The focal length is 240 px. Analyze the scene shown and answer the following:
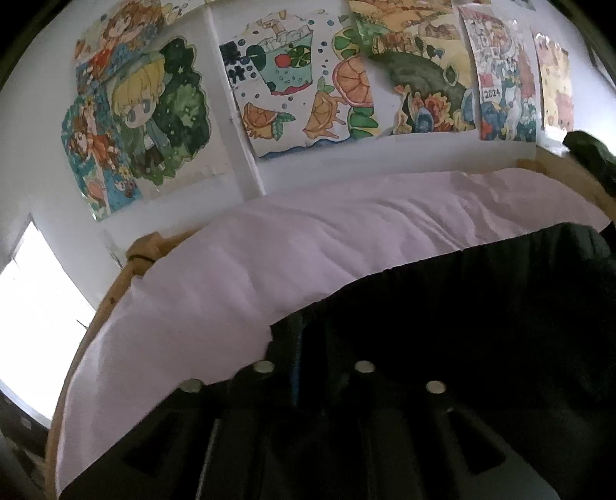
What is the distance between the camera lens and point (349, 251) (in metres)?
0.300

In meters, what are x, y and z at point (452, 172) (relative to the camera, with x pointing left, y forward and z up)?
(-0.298, 0.402, 0.182)

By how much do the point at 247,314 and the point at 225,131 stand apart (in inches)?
14.26

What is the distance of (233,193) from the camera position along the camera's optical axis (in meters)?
0.486

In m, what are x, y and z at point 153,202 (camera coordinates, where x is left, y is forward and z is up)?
(0.379, 0.479, 0.140)

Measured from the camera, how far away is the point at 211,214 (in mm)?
511

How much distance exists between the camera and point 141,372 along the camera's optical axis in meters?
0.177

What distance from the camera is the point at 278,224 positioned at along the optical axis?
340mm

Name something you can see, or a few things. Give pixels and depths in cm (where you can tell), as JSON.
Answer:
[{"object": "bright window", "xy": [35, 308]}, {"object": "wall", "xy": [46, 127]}, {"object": "bed", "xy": [270, 262], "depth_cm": 29.1}]

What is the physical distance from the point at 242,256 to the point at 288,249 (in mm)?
61

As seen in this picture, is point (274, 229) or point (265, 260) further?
point (274, 229)

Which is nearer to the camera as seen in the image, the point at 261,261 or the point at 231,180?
the point at 261,261

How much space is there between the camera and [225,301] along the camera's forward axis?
0.254 metres

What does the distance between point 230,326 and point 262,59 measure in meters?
0.450

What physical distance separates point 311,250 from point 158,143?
0.420 meters

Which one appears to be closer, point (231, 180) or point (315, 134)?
point (315, 134)

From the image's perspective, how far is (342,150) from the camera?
43.8 centimetres

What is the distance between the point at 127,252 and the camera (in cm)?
47.2
